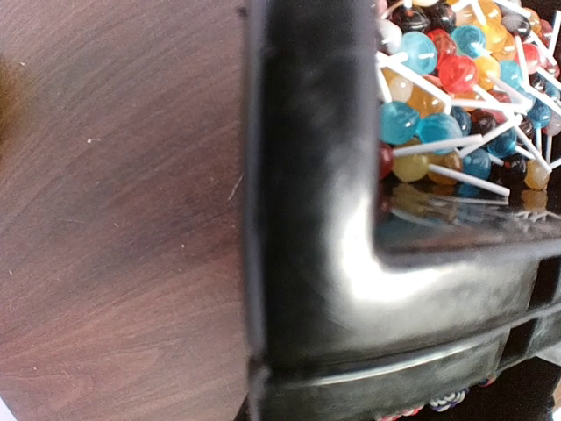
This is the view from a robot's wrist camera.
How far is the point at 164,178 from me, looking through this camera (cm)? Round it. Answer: 15 cm.
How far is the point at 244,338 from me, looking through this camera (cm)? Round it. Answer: 16 cm.
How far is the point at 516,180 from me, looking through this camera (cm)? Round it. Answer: 11 cm.
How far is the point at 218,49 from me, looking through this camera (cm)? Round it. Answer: 15 cm.
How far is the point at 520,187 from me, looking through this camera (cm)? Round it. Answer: 11 cm.
